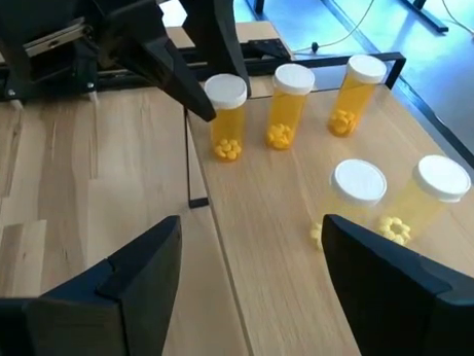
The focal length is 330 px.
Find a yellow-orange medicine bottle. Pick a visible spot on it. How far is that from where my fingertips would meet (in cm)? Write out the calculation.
Where the fingertips would meet: at (258, 228), depth ≈ 10.9 cm
Yellow-orange medicine bottle: at (366, 68), depth ≈ 23.2 cm
Ahead = object depth − fingertip depth = 23.2 − 10.9 = 12.3 cm
Right of the fingertips ≈ 8.8 cm
Down from the fingertips ≈ -9.0 cm
Distance = √(ahead² + right² + down²) = √(12.3² + 8.8² + (-9.0)²) = 17.6 cm
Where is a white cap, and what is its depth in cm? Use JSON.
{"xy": [441, 176], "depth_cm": 17.1}
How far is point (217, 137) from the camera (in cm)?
24.1
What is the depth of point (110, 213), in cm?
38.2
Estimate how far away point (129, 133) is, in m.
0.465
